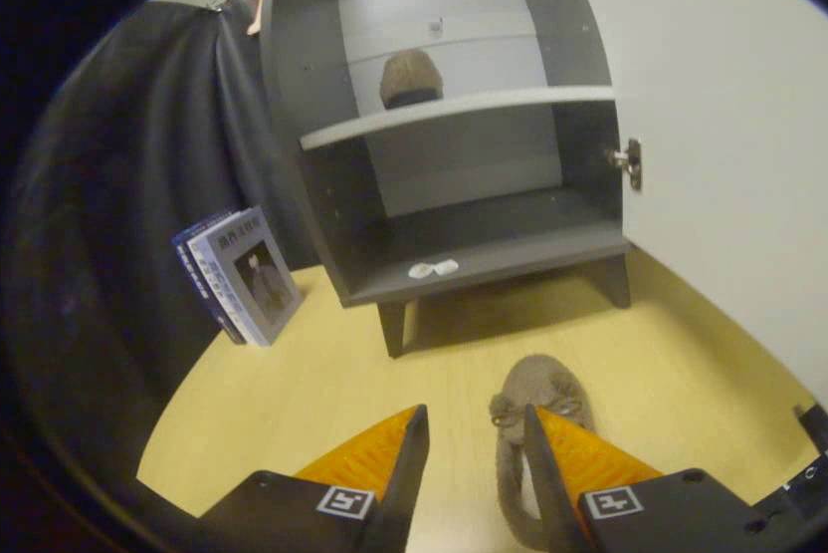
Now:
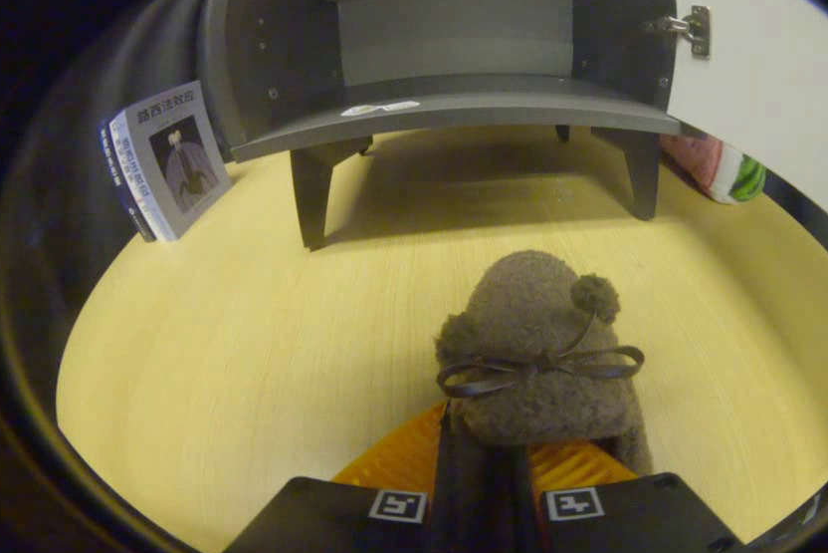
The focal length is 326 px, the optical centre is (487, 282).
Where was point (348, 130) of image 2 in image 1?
[418, 289]
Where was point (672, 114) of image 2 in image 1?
[625, 235]
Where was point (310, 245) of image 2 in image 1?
[392, 355]
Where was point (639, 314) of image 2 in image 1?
[615, 380]
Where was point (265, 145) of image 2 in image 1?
[362, 300]
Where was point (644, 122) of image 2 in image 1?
[605, 250]
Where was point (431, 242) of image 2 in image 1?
[477, 348]
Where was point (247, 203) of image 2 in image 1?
[325, 317]
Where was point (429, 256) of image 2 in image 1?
[478, 358]
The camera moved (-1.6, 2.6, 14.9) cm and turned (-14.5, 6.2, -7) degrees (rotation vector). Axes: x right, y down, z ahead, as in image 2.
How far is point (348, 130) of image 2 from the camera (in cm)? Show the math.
Match in image 1: (418, 289)
Lens distortion: too large to triangulate
Depth ~ 17.4 cm
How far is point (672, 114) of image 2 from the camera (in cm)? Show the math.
Match in image 1: (625, 235)
Lens distortion: too large to triangulate
Depth ~ 21.3 cm
